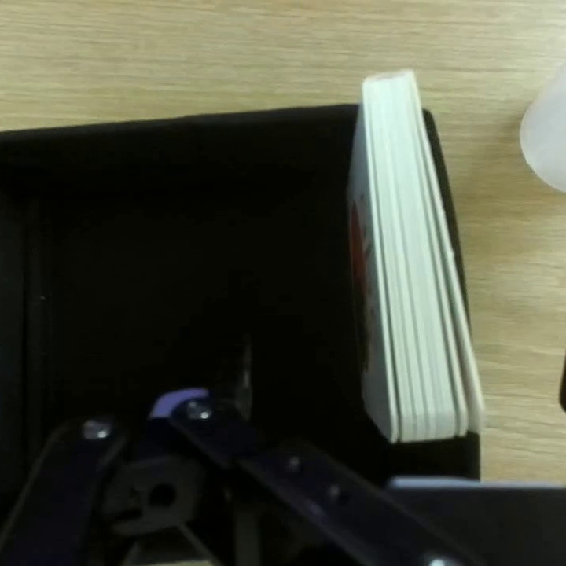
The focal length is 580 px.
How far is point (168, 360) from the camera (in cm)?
24.6
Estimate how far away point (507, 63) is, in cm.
26.6
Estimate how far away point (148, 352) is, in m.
0.247
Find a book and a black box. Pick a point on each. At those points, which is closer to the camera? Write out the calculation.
Book: at (424, 402), depth ≈ 14.0 cm
Black box: at (144, 237), depth ≈ 25.3 cm
Comparison: 14.0 < 25.3
Closer: book
